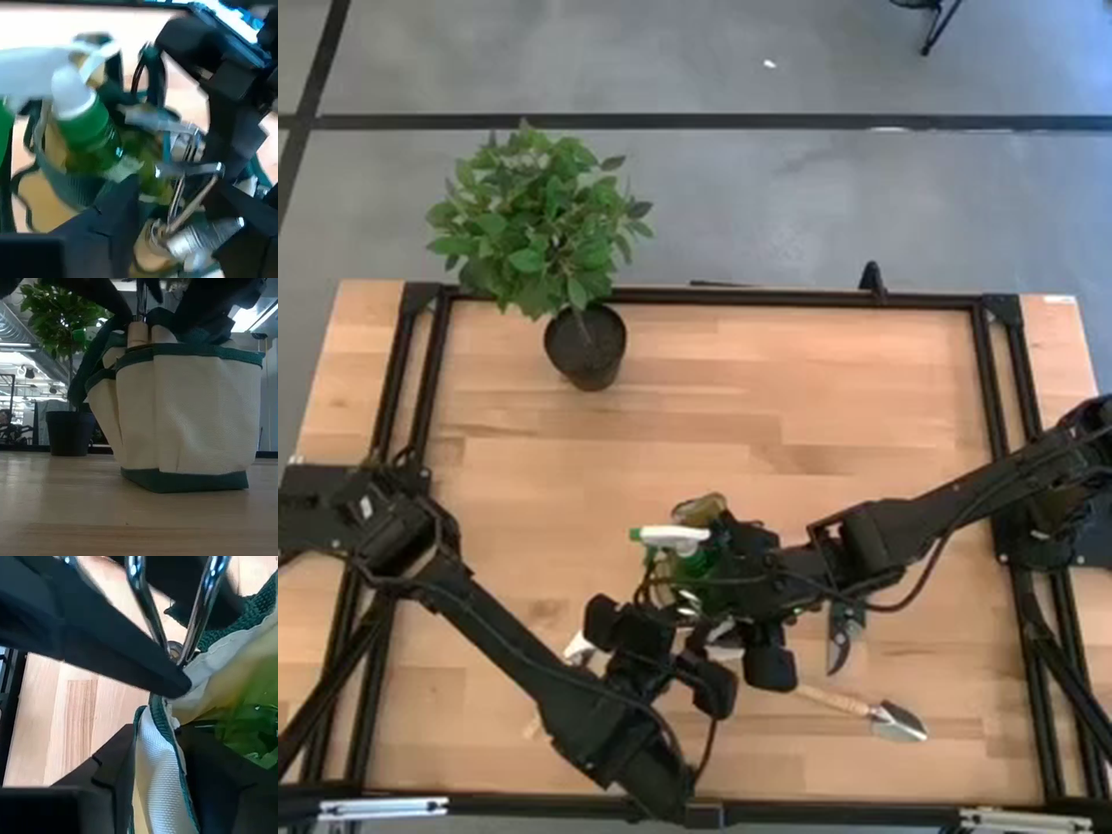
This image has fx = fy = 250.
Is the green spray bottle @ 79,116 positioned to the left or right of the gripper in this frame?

I'd say left.

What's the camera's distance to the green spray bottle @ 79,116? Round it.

It's about 4 in away.

